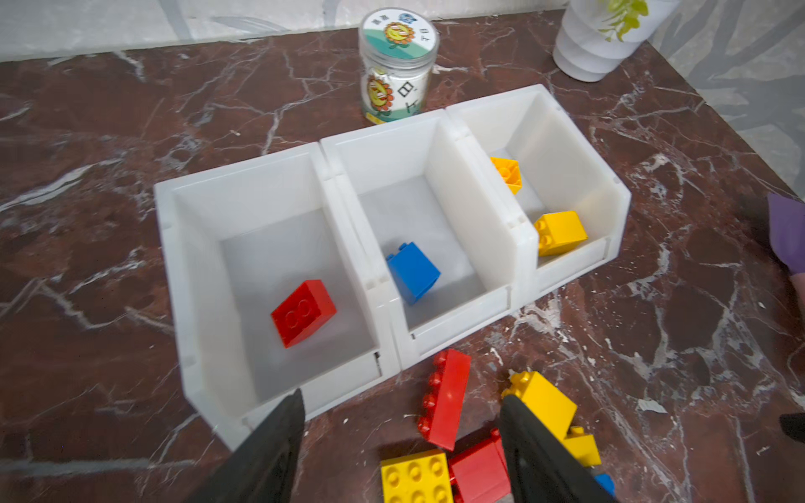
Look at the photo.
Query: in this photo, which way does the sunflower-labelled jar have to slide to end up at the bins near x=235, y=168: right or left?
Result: left
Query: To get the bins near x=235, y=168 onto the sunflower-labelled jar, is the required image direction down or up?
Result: up
